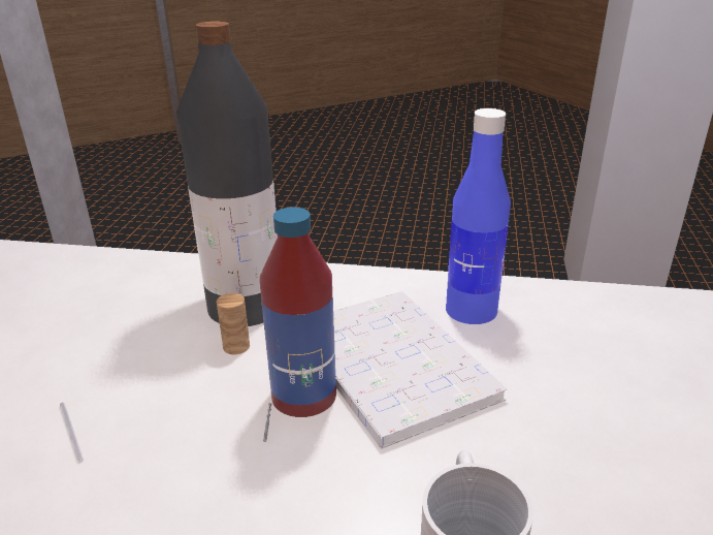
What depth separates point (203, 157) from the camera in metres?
0.636

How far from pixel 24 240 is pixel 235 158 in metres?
2.345

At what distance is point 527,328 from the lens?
72.1cm

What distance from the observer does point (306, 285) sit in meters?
0.539

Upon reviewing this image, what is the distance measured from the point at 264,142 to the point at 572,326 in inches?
15.32

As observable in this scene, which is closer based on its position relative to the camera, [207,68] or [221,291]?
[207,68]

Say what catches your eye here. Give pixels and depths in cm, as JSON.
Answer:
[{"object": "mug", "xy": [475, 521], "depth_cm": 46.1}, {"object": "bottle", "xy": [479, 226], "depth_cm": 67.0}]

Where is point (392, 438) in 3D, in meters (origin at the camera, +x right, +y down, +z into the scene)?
(0.032, 0.150, 0.571)

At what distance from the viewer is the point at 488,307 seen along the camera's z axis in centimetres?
72.2

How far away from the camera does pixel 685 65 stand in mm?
1746

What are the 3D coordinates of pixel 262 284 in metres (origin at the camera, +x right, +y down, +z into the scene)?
(-0.079, 0.014, 0.551)

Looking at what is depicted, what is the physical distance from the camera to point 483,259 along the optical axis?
68.8 cm

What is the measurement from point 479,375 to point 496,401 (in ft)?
0.099

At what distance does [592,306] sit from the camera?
0.759 metres

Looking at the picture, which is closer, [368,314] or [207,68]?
[207,68]

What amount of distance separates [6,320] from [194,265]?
0.727 feet

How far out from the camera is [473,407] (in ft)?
1.981
